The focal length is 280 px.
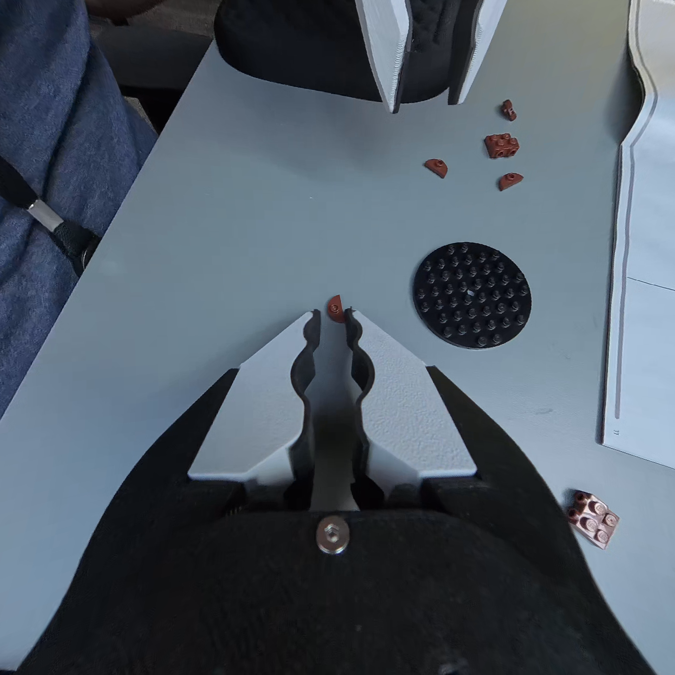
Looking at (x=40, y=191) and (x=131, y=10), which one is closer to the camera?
(x=40, y=191)

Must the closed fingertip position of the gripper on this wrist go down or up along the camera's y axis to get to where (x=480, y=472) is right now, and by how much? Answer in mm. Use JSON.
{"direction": "down", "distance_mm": 44}

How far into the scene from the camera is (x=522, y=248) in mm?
168

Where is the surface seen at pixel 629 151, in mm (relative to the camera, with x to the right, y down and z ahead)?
(192, -122, 186)

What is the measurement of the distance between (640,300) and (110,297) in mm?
296

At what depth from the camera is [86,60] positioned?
0.17 m

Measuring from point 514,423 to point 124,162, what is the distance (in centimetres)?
28.3

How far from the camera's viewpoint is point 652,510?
0.420 ft

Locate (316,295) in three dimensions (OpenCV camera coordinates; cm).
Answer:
(-1.2, -2.4, 16.0)

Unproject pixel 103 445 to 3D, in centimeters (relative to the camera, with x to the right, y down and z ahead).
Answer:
(-11.3, 5.3, 13.7)

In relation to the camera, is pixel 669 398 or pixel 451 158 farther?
pixel 451 158

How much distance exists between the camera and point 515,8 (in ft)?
0.76

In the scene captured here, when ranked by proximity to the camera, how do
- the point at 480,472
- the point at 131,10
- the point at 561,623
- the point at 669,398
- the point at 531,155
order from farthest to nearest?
the point at 131,10 > the point at 531,155 > the point at 669,398 > the point at 480,472 > the point at 561,623

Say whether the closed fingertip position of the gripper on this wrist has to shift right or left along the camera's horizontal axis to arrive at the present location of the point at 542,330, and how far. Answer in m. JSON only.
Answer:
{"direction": "right", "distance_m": 0.112}

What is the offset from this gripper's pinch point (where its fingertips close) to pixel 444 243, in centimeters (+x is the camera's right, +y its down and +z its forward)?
(6.5, -4.3, 1.6)

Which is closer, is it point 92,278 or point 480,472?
point 480,472

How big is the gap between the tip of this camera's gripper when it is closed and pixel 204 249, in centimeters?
8.8

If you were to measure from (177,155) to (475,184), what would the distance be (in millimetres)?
196

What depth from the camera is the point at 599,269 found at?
164 mm

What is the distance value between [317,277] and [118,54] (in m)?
0.40

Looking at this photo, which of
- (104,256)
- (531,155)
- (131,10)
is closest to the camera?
(104,256)

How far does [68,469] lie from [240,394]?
0.12m

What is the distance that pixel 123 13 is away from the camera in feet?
0.86

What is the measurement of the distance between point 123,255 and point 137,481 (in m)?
0.16

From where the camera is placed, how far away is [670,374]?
0.476ft

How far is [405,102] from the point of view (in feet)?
0.66

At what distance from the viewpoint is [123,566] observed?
0.05 metres
